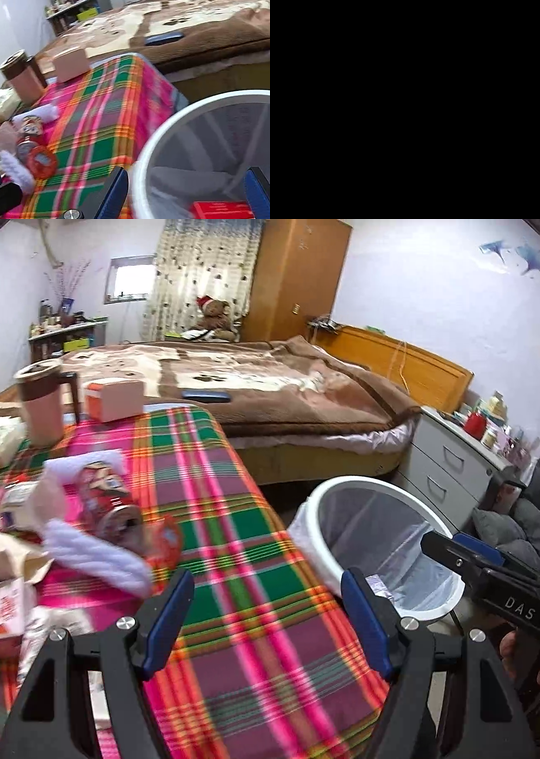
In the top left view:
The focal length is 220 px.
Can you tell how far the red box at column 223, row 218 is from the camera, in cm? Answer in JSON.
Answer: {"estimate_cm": 24.1}
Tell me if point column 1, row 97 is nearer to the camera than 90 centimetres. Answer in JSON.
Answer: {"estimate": true}
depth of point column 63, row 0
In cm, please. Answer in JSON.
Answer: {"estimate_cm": 242.0}
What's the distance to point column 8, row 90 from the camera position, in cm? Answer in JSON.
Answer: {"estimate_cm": 57.2}
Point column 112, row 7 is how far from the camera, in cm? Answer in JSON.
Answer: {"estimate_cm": 258.2}
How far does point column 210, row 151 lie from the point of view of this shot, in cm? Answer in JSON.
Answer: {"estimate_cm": 31.3}
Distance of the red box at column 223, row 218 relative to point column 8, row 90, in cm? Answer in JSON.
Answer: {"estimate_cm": 62.6}
